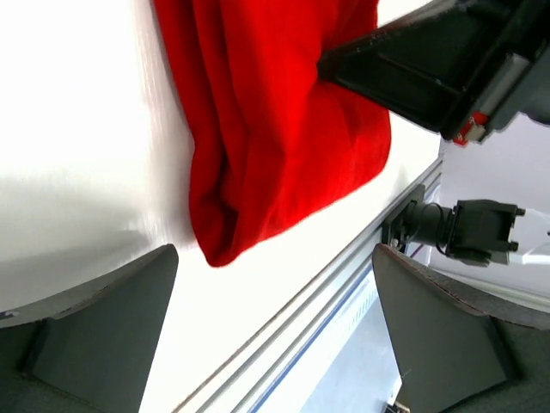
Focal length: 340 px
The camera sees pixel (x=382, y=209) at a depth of 45.3 cm.
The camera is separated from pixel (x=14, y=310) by 8.1 cm.
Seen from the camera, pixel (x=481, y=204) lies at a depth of 46.5 cm.
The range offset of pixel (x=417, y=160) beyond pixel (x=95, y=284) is 47.1 cm.
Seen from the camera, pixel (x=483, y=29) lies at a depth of 16.2 cm.
